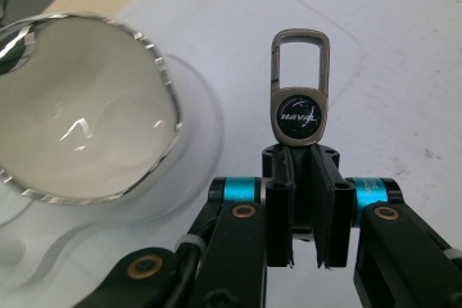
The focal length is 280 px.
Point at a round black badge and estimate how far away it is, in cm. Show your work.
Pixel: (298, 116)
Endpoints: (276, 116), (320, 116)
Size in pixels = 320 - 276 = 44 px
Real size: about 1.9 cm
Distance = focal length * real size / size in pixels = 280 * 1.9 / 44 = 12.1 cm
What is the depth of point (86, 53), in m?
0.211
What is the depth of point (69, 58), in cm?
20.8
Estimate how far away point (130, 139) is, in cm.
25.3
